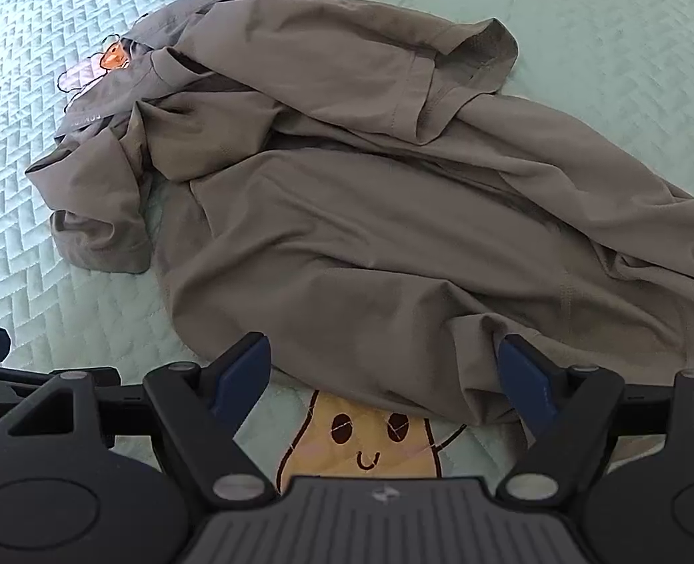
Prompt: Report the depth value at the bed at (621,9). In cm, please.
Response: roughly 31.5 centimetres

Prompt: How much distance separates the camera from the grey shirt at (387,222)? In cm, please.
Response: roughly 24.4 centimetres

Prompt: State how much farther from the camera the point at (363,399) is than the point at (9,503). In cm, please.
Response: roughly 17.4 centimetres

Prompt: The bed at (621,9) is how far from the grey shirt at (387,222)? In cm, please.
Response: roughly 28.4 centimetres

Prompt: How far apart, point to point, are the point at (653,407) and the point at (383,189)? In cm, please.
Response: roughly 18.9 centimetres

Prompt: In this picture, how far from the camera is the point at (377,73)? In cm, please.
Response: roughly 26.4 centimetres

